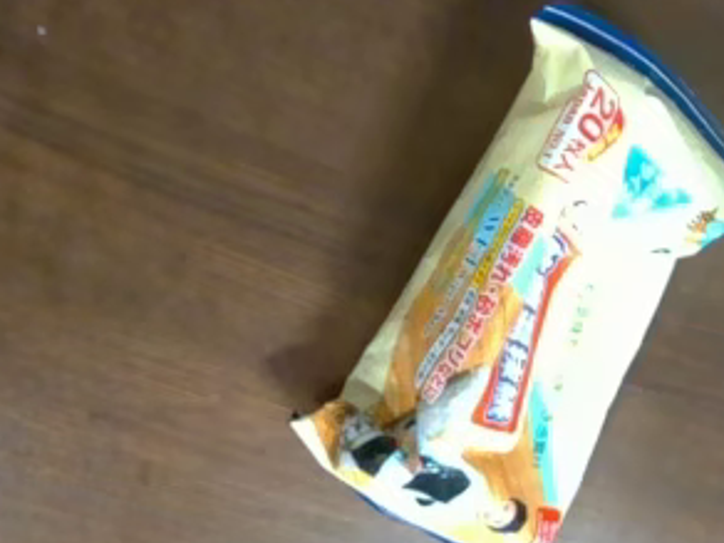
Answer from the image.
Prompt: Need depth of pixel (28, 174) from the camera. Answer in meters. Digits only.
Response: 0.309

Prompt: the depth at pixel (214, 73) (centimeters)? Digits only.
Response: 31.8

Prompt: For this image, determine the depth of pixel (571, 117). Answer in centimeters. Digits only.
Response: 29.0

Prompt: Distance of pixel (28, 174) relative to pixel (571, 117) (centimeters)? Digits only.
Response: 20.5

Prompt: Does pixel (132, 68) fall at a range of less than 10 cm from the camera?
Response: No

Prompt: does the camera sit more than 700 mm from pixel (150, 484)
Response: No

